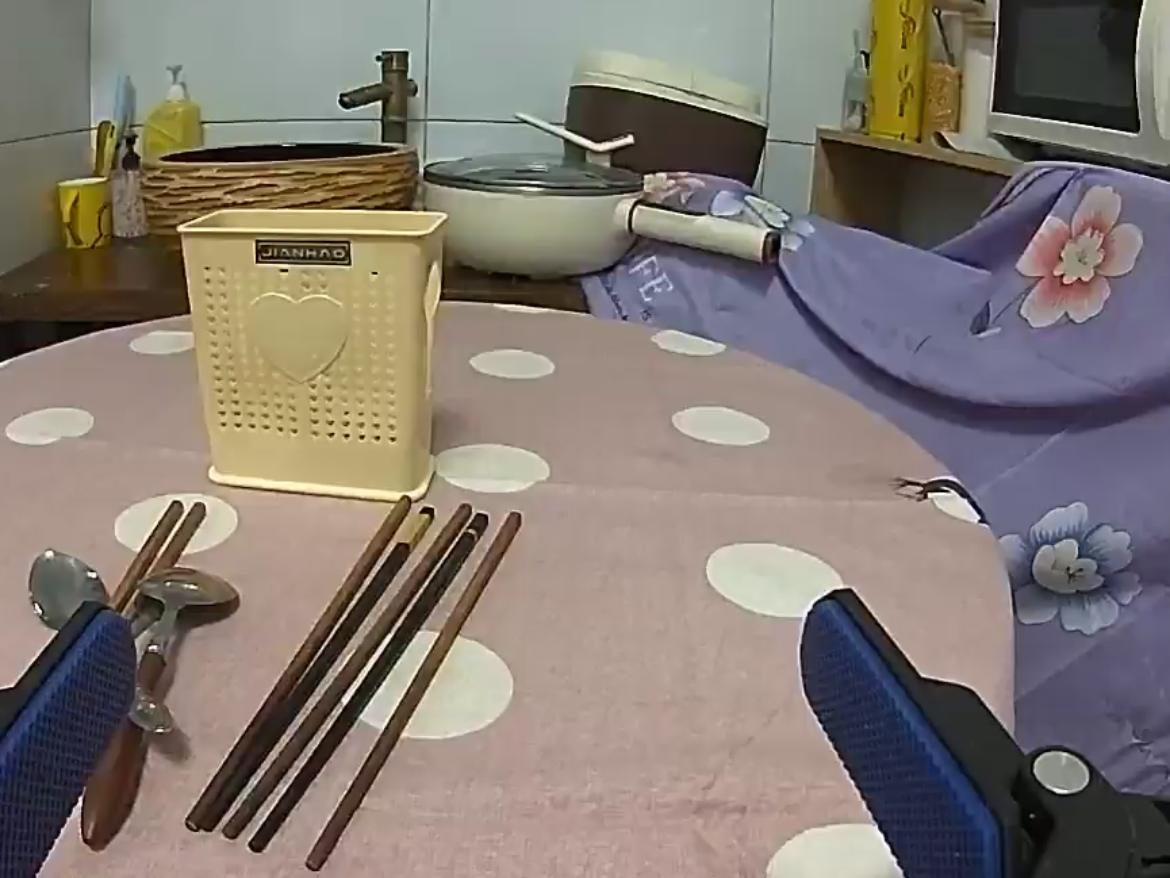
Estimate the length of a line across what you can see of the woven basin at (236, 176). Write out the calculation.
Physical size ~ 35.7 cm
Opposite edges: (143, 195), (418, 166)
Apparent size = sqrt((418 - 143)**2 + (195 - 166)**2) = 277 px
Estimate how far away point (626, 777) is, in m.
0.268
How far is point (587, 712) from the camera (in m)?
0.303
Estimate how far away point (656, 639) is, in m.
0.347
